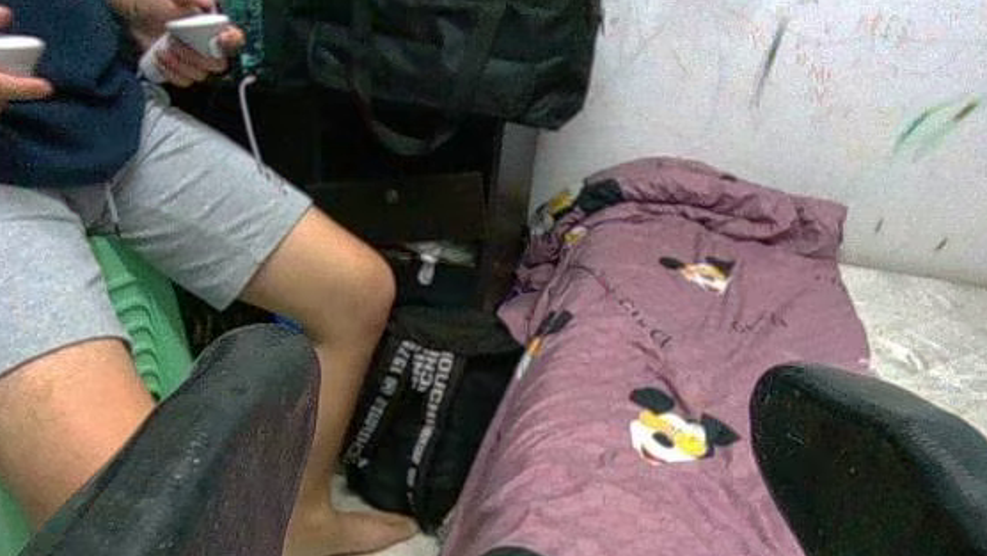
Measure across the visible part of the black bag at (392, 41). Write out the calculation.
Physical size: about 49.9 cm
Opposite edges: (266, 21), (589, 73)
Size in the image = sqrt((589 - 266)^2 + (73 - 21)^2) = 327 px
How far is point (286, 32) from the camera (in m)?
1.053
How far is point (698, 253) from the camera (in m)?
1.274
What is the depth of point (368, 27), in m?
1.014
